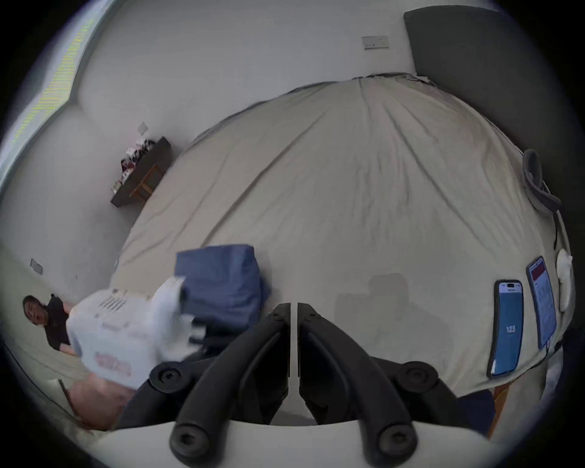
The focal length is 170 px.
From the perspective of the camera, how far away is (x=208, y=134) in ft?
3.722

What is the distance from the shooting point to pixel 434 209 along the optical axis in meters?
0.239

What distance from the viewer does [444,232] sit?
214 mm

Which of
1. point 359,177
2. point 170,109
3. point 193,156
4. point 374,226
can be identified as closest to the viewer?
point 374,226

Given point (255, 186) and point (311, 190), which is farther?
point (255, 186)

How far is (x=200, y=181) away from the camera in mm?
647

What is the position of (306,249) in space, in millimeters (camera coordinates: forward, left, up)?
(300, -25, -26)

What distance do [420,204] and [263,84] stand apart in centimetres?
133.8

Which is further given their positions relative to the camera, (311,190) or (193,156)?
(193,156)

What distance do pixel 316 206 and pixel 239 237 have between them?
7.22 inches

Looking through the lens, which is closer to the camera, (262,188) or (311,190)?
(311,190)

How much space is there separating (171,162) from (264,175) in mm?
1745

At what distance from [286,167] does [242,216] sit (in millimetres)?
180

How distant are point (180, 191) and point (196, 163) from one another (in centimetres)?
23.2

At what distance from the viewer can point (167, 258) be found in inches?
18.11

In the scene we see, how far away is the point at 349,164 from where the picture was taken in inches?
14.56

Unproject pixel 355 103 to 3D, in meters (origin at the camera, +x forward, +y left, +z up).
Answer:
(0.553, -0.261, 0.543)

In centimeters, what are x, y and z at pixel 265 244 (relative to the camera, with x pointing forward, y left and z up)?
(33.9, 5.3, -1.9)

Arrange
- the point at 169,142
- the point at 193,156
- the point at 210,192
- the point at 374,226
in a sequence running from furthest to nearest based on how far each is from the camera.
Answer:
the point at 169,142 → the point at 193,156 → the point at 210,192 → the point at 374,226

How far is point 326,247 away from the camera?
0.287 metres

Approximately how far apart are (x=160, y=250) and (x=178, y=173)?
0.640m

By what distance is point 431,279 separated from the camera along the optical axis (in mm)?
193

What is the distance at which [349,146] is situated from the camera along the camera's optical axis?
1.332 feet
